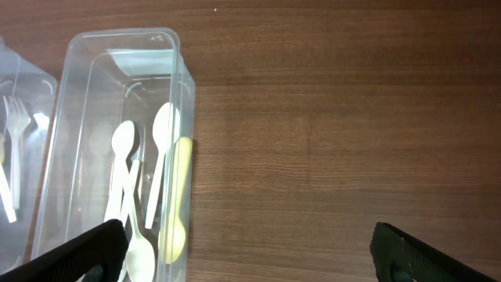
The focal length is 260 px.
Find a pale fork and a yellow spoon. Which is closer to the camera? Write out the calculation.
Pale fork: at (18, 117), depth ≈ 38.6 cm
Yellow spoon: at (176, 233), depth ≈ 31.6 cm
Comparison: 31.6 < 38.6
Answer: yellow spoon
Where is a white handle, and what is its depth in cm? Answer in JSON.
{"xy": [155, 195], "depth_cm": 33.9}
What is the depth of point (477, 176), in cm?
31.3
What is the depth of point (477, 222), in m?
0.302
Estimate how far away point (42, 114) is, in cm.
38.4
